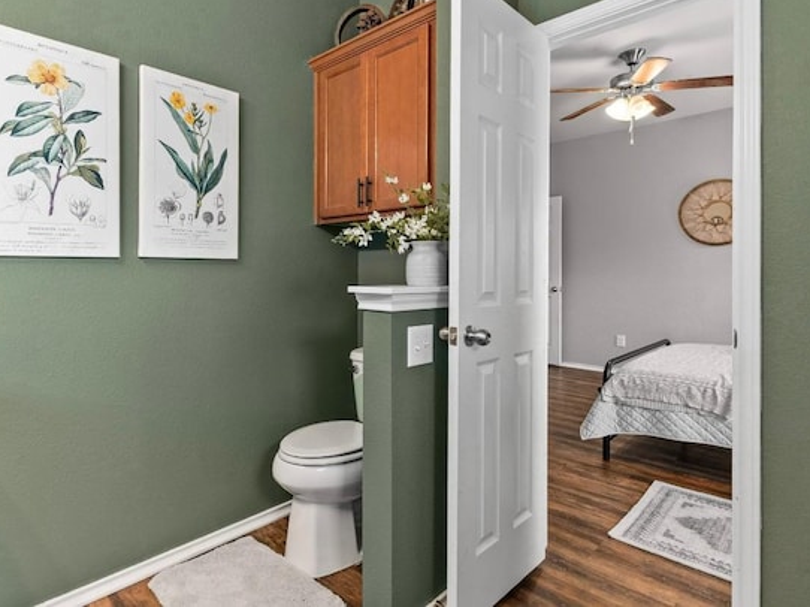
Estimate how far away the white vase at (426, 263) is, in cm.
176.9
